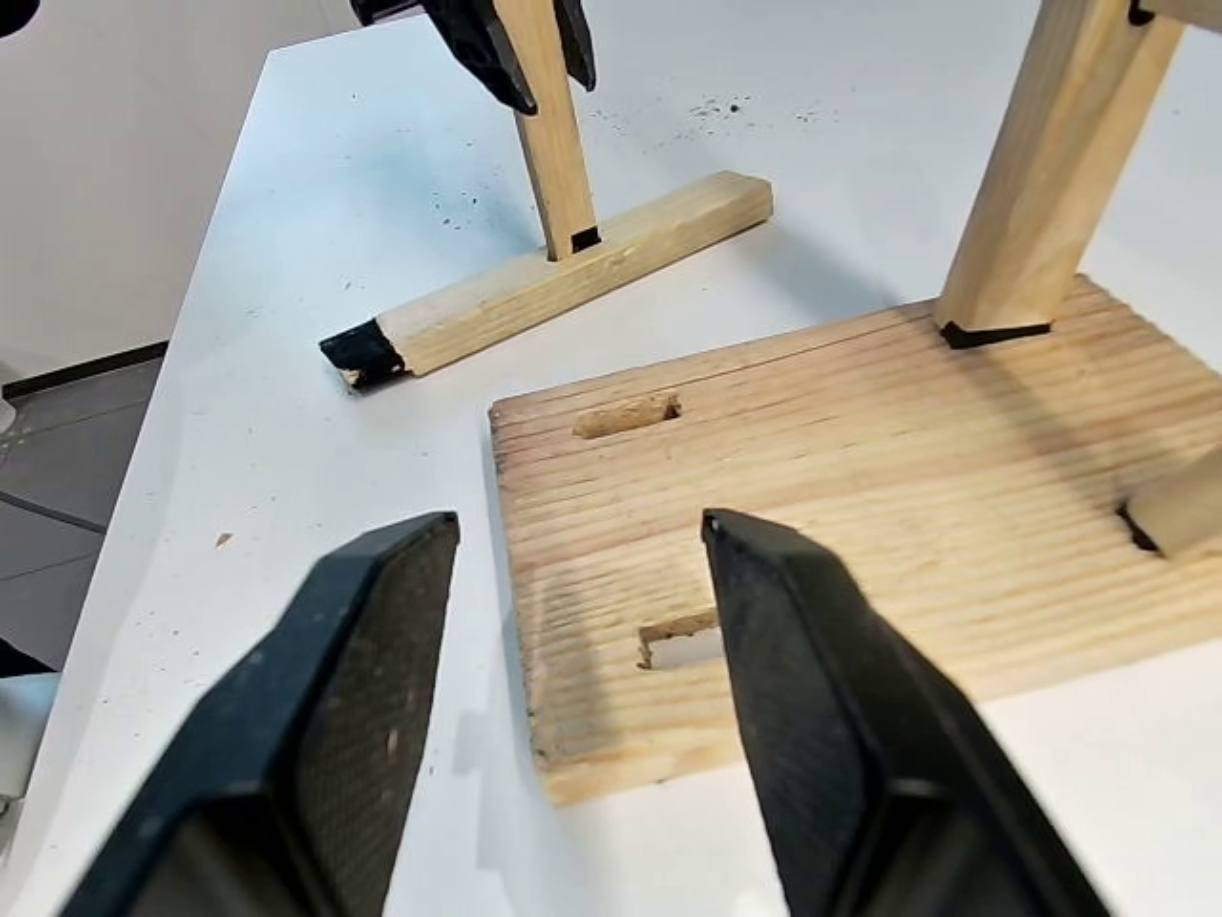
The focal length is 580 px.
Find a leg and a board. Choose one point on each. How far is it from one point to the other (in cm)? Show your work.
Leg: at (1093, 71), depth: about 15.1 cm
Board: at (965, 476), depth: about 16.8 cm
Gap across the image: about 11.0 cm
Depth gap = 16.8 - 15.1 = 1.7 cm
Distance = sqrt(gap across the image^2 + depth gap^2) = sqrt(11.0^2 + 1.7^2) = 11.1 cm
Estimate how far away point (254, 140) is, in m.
0.49
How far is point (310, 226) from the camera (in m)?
0.38
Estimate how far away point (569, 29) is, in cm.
24.4
